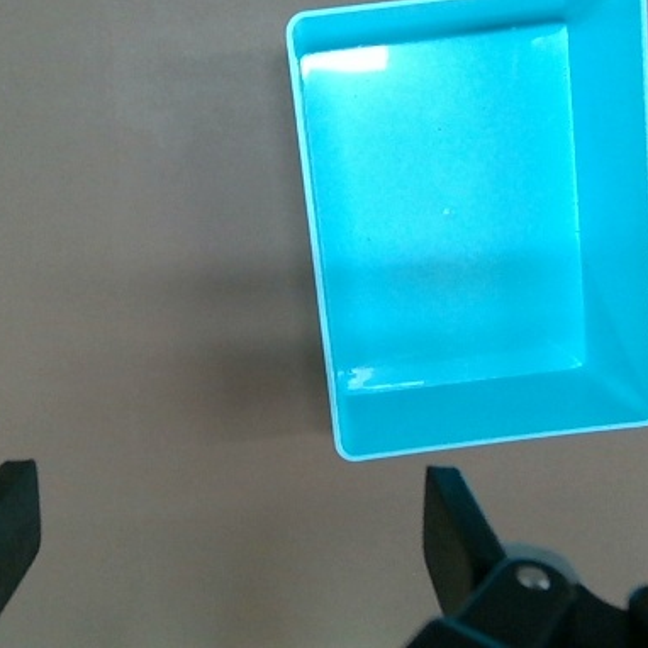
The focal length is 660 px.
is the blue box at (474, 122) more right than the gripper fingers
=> Yes.
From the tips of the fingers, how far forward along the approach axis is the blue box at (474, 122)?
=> Roughly 15.6 in.
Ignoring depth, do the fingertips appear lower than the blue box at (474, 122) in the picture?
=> Yes.
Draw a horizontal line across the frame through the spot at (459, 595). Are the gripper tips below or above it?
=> Above.
